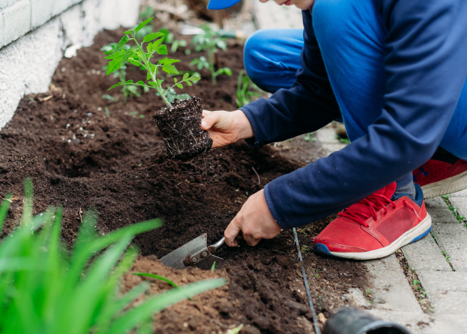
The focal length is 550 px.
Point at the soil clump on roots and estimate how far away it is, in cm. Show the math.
Location: (183, 129)
Opposite edges: (175, 99), (191, 157)
Apparent size = sqrt((191 - 175)^2 + (157 - 99)^2) = 60 px
Actual size ≈ 10.4 cm
Depth = focal length * actual size / apparent size = 550 * 10.4 / 60 = 95.3 cm
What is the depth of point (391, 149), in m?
0.769
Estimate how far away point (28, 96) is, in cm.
126.5
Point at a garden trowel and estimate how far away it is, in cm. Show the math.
Location: (194, 254)
Opposite edges: (161, 262), (223, 243)
Apparent size = sqrt((223 - 161)^2 + (262 - 243)^2) = 65 px
Actual size ≈ 10.9 cm
Depth = focal length * actual size / apparent size = 550 * 10.9 / 65 = 92.2 cm
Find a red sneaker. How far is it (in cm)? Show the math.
Location: (375, 226)
Opposite edges: (315, 248), (425, 209)
Apparent size = sqrt((425 - 315)^2 + (248 - 209)^2) = 117 px
Actual size ≈ 20.6 cm
Depth = focal length * actual size / apparent size = 550 * 20.6 / 117 = 96.8 cm
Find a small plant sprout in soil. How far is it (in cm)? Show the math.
Location: (171, 115)
Opposite edges: (129, 31), (199, 153)
Apparent size = sqrt((199 - 129)^2 + (153 - 31)^2) = 141 px
Actual size ≈ 24.6 cm
Depth = focal length * actual size / apparent size = 550 * 24.6 / 141 = 96.0 cm
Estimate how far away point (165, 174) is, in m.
1.105
